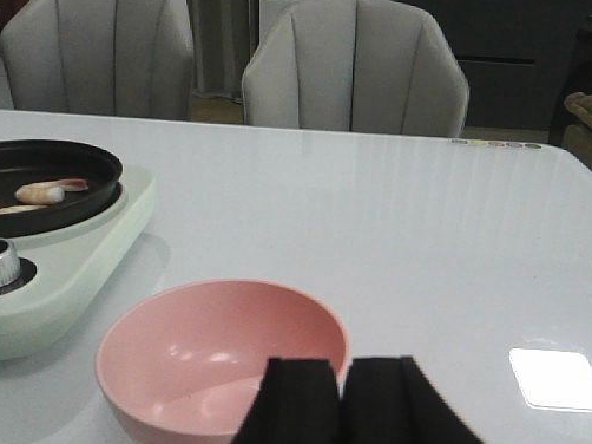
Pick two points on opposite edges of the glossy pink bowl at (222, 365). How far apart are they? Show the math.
Real span ≈ 13.0 cm
Opposite edges: (121, 422), (309, 296)
Apparent span = √((309 - 121)² + (422 - 296)²) = 226 px
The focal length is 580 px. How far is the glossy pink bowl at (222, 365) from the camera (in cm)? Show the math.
Distance = focal length × real span / apparent span = 580 × 13.0 / 226 = 33.4 cm
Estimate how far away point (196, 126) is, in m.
0.951
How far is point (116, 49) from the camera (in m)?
1.487
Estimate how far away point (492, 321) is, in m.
0.477
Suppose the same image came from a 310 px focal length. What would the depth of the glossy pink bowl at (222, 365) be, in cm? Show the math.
Distance = focal length × real span / apparent span = 310 × 13.0 / 226 = 17.8 cm
